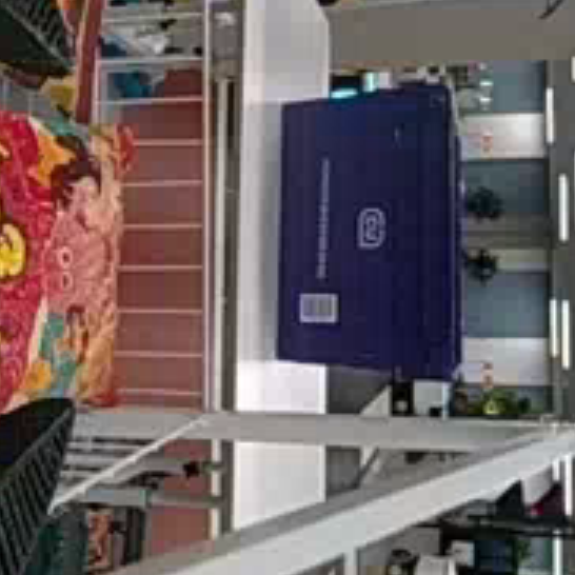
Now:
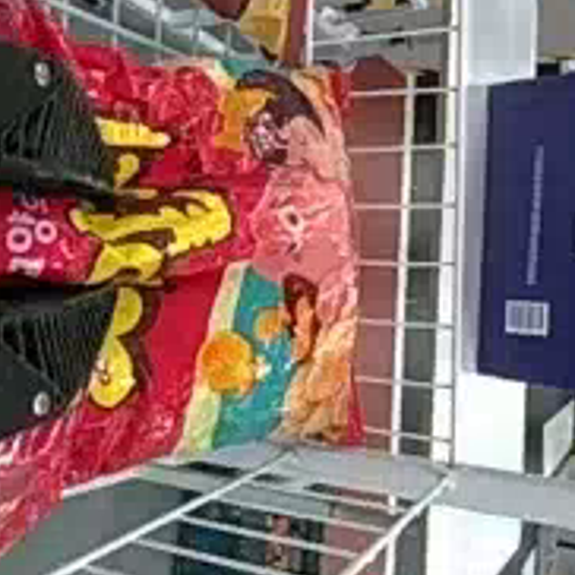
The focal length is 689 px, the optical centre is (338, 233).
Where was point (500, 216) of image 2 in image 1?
[294, 220]
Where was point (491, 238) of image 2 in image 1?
[286, 240]
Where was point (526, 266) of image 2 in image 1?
[316, 263]
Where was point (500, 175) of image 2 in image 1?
[294, 183]
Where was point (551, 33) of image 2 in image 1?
[350, 50]
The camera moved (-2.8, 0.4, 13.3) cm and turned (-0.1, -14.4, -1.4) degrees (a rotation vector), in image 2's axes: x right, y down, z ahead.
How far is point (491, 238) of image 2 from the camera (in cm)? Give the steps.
In image 1: (286, 240)
Lens distortion: small
Without the rotation = (286, 240) rotated by (0.1, 14.4, 1.4) degrees = (460, 240)
Parallax in x = 460 − 491 = -31 px
Pixels from centre = 460 − 338 = 122 px
Depth = (focal length × move right − pixels from centre × move ahead) ÷ parallax = (689 × (-2.8) − 122 × 13.3) ÷ (-31) = (-1929.2 − 1622.6) ÷ (-31) = -3551.8 ÷ (-31) = 114.6 cm
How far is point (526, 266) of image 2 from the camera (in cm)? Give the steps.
In image 1: (316, 263)
Lens distortion: small
Without the rotation = (316, 263) rotated by (0.1, 14.4, 1.4) degrees = (491, 264)
Parallax in x = 491 − 526 = -35 px
Pixels from centre = 491 − 338 = 153 px
Depth = (focal length × move right − pixels from centre × move ahead) ÷ parallax = (689 × (-2.8) − 153 × 13.3) ÷ (-35) = (-1929.2 − 2034.9) ÷ (-35) = -3964.1 ÷ (-35) = 113.3 cm
